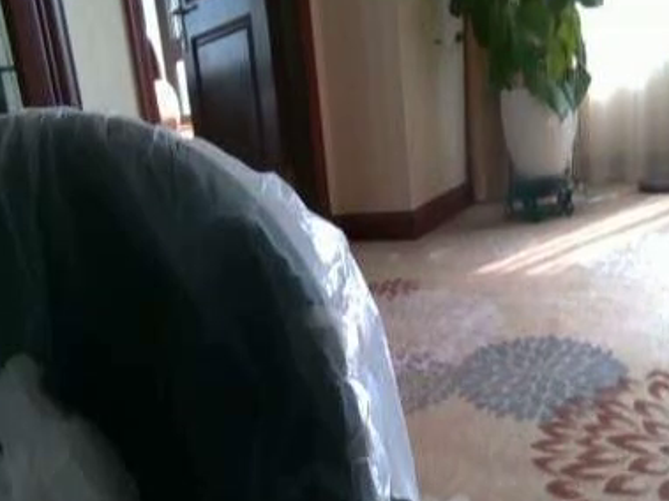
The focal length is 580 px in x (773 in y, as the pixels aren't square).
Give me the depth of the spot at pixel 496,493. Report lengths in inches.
Close to 36.2 in.
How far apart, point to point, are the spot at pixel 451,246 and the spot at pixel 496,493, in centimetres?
Around 148.4 cm.
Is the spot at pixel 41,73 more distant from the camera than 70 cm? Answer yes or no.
Yes.
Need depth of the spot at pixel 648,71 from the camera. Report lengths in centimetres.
I'd estimate 276.4 cm.
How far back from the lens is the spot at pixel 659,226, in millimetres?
It's about 2128 mm away.
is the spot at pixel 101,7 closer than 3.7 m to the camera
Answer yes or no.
Yes.
